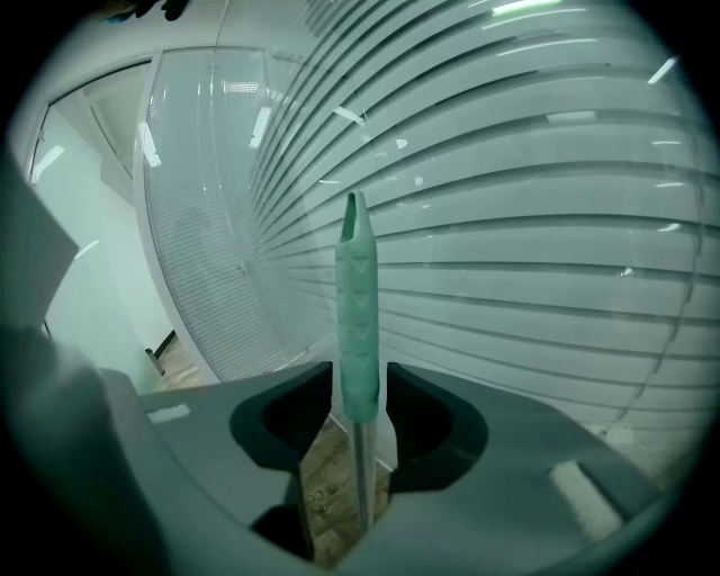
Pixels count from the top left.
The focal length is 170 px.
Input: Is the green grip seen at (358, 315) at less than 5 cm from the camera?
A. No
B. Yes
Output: A
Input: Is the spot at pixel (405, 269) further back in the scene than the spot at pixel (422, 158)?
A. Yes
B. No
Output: A
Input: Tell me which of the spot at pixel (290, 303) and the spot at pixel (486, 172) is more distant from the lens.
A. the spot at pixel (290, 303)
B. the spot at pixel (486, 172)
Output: A
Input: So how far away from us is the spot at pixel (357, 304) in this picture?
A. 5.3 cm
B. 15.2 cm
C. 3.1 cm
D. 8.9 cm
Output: D
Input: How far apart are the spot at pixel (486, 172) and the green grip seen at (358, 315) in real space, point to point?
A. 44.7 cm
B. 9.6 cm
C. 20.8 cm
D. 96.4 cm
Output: B
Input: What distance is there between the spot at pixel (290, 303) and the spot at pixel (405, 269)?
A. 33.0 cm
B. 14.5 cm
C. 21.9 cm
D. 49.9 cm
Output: A
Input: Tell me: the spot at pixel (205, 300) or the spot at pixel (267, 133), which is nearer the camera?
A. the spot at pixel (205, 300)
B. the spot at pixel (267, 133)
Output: B
